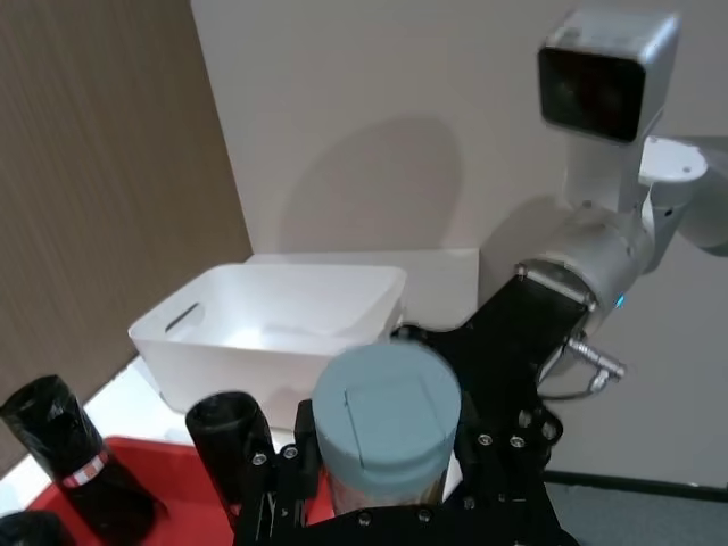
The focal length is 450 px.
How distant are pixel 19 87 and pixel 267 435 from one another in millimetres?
501

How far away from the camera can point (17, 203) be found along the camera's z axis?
0.502 metres

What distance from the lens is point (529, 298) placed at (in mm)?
237

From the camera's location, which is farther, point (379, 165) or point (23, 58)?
point (379, 165)

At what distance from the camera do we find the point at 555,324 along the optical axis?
0.222 m

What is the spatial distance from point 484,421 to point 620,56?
0.478 feet

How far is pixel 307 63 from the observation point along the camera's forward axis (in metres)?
0.771

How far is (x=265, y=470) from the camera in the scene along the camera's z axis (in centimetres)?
15.2

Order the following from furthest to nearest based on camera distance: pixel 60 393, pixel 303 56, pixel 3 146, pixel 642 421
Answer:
pixel 642 421, pixel 303 56, pixel 3 146, pixel 60 393

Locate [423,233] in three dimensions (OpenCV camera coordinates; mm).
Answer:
(111, -65, 872)

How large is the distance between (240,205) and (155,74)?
0.301 m

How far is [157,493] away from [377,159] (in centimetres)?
61.5

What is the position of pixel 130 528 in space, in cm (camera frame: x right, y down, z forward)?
(-19.9, 22.0, 37.4)

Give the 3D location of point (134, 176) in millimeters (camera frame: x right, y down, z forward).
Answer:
(-347, -135, 667)

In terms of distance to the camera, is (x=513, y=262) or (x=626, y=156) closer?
(x=626, y=156)

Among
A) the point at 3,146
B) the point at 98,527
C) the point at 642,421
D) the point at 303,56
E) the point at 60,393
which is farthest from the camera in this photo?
the point at 642,421

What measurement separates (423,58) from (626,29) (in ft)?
2.057

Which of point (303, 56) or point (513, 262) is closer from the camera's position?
point (303, 56)

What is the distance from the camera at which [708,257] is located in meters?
0.780

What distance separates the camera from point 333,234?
916 mm

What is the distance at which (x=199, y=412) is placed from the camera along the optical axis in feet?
0.956

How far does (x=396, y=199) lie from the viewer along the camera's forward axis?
2.799ft

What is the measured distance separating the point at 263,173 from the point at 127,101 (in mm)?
285
